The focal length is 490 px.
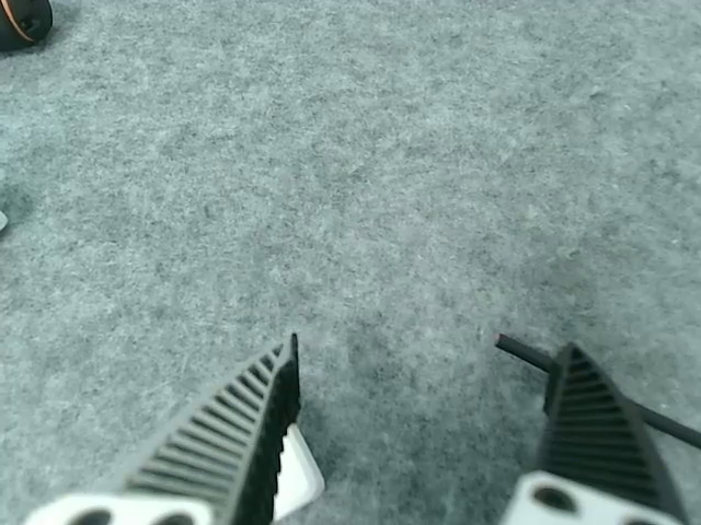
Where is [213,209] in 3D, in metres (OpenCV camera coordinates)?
(-0.055, -0.022, 0.201)

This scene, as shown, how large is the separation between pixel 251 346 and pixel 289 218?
0.053 m

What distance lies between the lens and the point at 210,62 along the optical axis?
0.773 ft

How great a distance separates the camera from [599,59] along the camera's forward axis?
229mm

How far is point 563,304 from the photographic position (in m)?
0.178

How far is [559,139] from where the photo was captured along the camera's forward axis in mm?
209

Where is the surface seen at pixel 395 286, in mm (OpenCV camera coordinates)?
(18, 8, 183)

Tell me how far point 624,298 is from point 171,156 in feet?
0.616

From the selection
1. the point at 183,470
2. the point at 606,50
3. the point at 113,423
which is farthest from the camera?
the point at 606,50

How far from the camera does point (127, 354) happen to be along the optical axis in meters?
0.176

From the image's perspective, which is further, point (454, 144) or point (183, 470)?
point (454, 144)

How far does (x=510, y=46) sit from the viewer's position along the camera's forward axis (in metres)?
0.234

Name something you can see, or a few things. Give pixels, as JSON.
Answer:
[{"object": "black cord", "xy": [524, 354]}]

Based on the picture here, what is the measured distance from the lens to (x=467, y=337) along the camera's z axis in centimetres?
17.4

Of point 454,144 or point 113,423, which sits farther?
point 454,144

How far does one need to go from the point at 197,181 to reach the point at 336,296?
0.079 m

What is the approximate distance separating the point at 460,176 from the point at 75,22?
0.696 ft

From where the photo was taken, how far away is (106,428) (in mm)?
166
